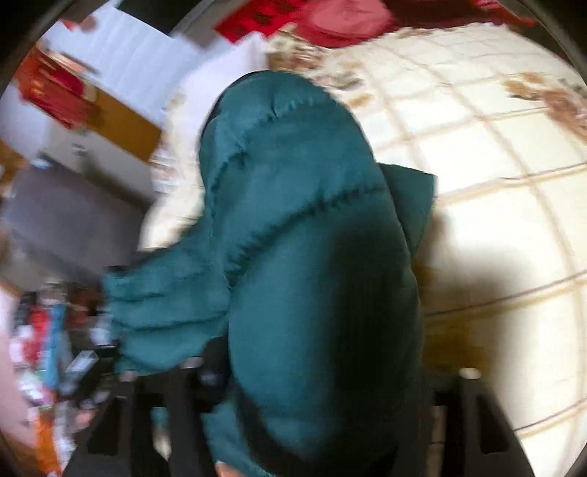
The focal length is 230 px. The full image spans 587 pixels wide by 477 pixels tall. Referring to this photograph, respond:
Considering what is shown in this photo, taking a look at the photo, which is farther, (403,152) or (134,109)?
(134,109)

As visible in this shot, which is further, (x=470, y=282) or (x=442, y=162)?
(x=442, y=162)

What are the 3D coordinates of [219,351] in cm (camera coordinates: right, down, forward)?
(-3.0, 3.6, 7.9)

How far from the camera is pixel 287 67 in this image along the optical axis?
2.030 feet

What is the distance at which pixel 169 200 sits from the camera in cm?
71.9

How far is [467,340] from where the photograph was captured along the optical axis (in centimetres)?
11.2

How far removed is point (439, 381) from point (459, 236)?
127mm

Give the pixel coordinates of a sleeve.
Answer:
(165, 312)

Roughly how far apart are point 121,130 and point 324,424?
5.262ft

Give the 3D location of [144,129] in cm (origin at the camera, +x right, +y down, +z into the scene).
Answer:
(-88.8, -76.9, 94.2)

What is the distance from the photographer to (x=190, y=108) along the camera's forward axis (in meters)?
0.627

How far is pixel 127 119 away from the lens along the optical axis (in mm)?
850

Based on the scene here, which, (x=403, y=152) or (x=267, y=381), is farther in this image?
(x=403, y=152)

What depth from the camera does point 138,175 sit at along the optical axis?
4.252 ft

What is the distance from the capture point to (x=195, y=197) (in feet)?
1.772

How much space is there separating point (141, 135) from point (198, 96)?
0.707 meters

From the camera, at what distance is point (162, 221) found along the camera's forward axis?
655 mm

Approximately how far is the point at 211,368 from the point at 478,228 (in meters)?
0.193
